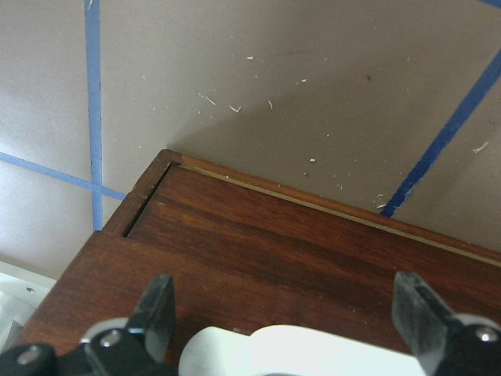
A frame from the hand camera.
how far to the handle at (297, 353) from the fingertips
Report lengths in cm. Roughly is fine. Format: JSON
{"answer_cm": 5}
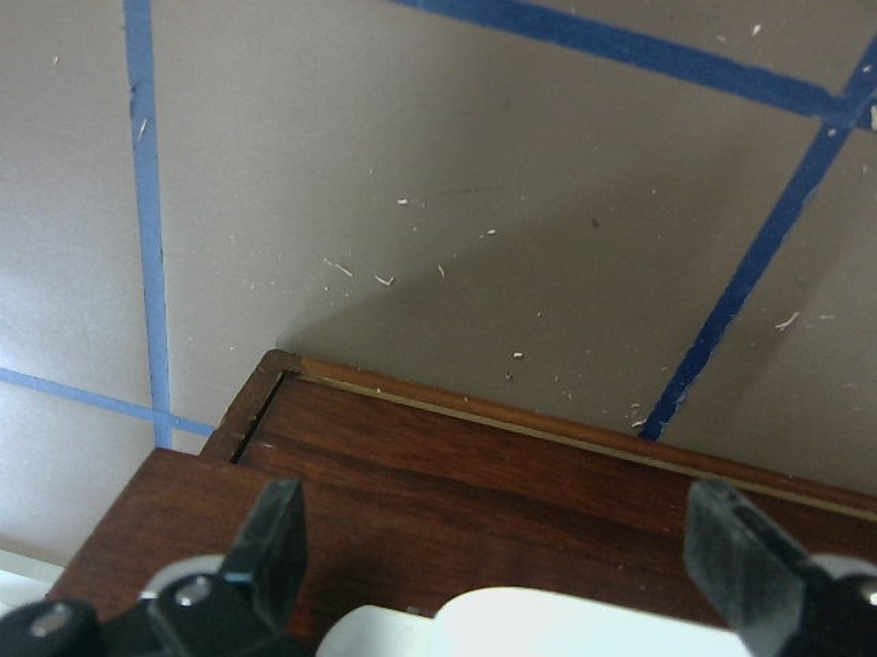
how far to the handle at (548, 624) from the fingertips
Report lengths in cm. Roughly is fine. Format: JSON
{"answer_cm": 6}
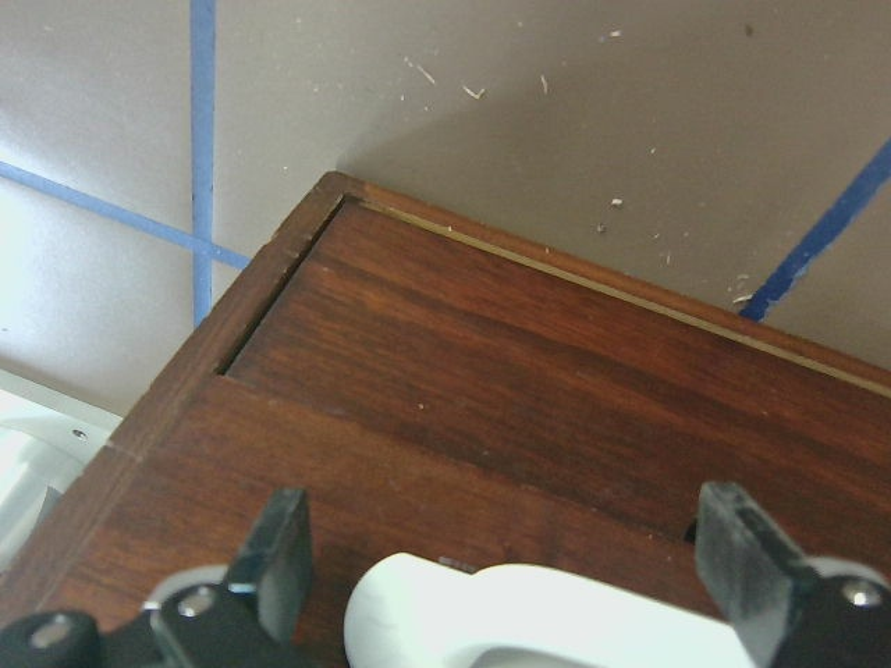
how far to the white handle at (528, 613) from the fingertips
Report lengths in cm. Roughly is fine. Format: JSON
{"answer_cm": 4}
